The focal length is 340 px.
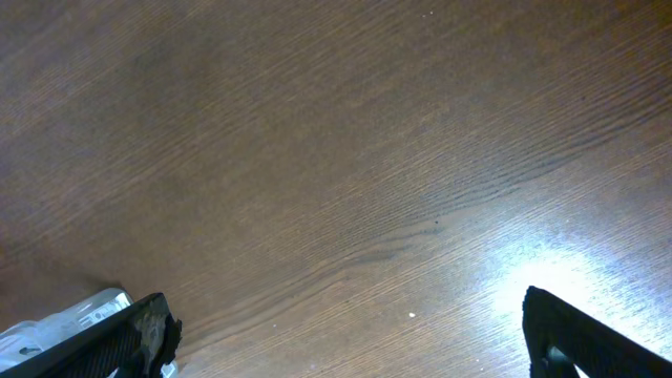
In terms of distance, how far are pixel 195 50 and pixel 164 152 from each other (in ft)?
0.32

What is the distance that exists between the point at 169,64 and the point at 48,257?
22.7 cm

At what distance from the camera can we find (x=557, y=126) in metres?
0.29

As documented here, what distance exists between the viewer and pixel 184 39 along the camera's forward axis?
0.30m

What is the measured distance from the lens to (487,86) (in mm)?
290

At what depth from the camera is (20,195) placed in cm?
32.8

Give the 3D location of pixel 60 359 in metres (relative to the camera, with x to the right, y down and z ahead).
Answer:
(-0.051, 0.032, 0.063)

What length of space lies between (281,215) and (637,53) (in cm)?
33.2

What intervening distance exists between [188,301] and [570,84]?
39.9 centimetres

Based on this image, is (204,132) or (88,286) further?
(88,286)

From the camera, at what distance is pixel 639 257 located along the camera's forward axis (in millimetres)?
299

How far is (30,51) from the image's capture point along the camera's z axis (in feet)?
1.02

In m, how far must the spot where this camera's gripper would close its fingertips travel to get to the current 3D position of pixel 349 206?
0.22

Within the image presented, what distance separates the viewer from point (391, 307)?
31.9 centimetres

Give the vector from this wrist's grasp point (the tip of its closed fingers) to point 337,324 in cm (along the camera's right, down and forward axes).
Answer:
(0.5, 9.6, 22.9)

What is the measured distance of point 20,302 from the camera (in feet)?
1.12

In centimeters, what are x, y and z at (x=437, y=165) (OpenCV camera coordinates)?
(9.2, -2.0, 30.1)

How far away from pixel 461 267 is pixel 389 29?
0.22m

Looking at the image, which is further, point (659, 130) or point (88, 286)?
point (88, 286)

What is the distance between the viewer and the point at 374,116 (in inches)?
11.78

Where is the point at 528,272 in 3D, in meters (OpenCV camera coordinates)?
(0.178, 0.077, 0.307)

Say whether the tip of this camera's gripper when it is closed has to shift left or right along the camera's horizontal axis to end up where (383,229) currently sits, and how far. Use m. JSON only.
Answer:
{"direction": "right", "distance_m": 0.046}

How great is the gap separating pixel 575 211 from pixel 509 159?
0.08 metres

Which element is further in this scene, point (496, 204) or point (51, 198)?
point (51, 198)

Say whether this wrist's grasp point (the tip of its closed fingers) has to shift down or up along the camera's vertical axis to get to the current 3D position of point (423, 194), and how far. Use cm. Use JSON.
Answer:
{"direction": "up", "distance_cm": 2.8}
